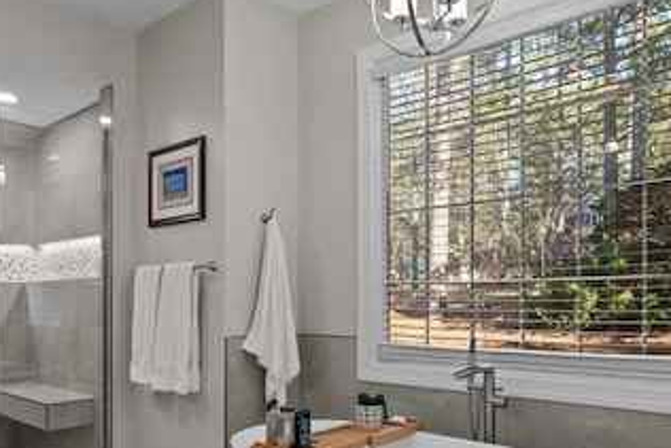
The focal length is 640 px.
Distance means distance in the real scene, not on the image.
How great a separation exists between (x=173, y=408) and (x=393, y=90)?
6.80 feet

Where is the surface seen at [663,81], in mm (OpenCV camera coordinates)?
(1180, -497, 2474)

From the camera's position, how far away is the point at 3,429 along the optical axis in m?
3.63

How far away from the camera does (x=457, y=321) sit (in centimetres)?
296

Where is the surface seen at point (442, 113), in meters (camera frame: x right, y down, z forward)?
(0.49, -0.50, 3.12)

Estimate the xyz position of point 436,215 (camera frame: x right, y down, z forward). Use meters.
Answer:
(0.47, -0.03, 3.10)

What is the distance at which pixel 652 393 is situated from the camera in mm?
2330

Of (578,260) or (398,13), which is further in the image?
(578,260)

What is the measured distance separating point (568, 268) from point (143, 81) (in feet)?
8.63

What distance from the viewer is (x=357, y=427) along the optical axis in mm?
2669

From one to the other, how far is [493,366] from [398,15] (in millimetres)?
1496

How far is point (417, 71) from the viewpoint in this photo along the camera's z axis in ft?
10.6

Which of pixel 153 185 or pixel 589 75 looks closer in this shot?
pixel 589 75

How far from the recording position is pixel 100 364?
3.63m

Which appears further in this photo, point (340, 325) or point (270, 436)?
point (340, 325)

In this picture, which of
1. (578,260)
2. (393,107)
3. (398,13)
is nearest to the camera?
(398,13)

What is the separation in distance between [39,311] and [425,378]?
2433 mm

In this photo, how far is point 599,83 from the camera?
264 centimetres

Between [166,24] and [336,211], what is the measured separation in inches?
57.7

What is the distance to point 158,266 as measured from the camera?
3471 mm

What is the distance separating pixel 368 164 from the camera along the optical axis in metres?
3.31

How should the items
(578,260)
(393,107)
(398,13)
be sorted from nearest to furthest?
(398,13)
(578,260)
(393,107)

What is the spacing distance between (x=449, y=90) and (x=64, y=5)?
2141 mm
